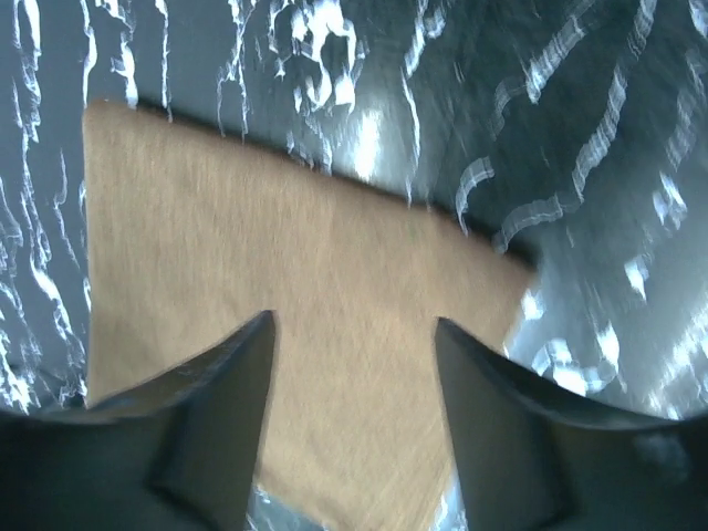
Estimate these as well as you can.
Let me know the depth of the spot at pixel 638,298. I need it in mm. 177 millimetres.
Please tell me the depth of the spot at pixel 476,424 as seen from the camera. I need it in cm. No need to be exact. 10 centimetres.
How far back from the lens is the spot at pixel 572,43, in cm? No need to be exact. 15 centimetres.
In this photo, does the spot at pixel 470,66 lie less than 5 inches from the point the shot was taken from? No.
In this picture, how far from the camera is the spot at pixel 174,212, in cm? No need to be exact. 25 centimetres.
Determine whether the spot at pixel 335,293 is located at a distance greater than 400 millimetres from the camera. No.
